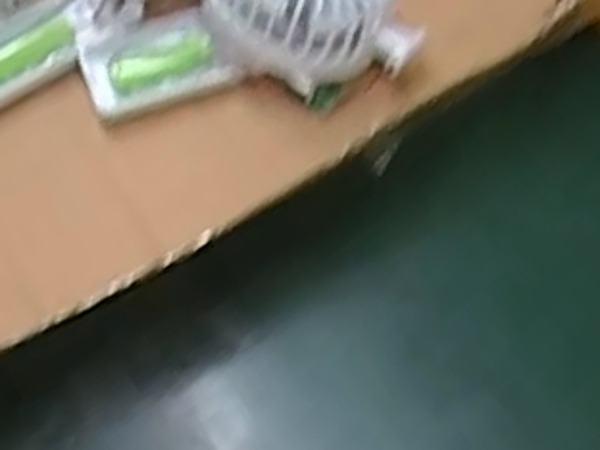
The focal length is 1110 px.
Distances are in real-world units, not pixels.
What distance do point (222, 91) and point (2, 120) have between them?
10.4cm

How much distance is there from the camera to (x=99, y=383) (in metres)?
0.433

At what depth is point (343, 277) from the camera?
0.455m

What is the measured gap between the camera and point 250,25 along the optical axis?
0.489 meters

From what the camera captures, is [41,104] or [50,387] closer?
[50,387]

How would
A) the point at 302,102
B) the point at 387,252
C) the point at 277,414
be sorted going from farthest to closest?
the point at 302,102 > the point at 387,252 > the point at 277,414

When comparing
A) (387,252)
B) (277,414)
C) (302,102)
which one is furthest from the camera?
(302,102)

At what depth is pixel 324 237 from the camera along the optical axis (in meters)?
0.469

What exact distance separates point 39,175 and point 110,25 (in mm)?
90

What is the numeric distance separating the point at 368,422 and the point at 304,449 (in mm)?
26

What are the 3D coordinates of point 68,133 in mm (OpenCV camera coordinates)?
(-107, -42, 508)

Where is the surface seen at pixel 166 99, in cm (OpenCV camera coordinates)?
(-6.3, -5.9, 51.4)

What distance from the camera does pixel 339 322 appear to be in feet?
1.456

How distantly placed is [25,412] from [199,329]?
0.073m

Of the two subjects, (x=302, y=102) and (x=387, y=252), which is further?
(x=302, y=102)

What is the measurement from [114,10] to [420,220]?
0.631ft

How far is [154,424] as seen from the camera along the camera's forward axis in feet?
1.379

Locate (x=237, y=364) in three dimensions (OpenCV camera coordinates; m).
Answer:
(-0.024, 0.054, 0.434)

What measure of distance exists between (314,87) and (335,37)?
2.5cm

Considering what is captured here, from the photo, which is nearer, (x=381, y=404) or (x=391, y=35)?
(x=381, y=404)

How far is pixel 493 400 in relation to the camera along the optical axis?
16.64 inches

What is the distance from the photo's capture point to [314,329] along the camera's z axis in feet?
1.450

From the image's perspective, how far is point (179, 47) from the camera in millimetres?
524
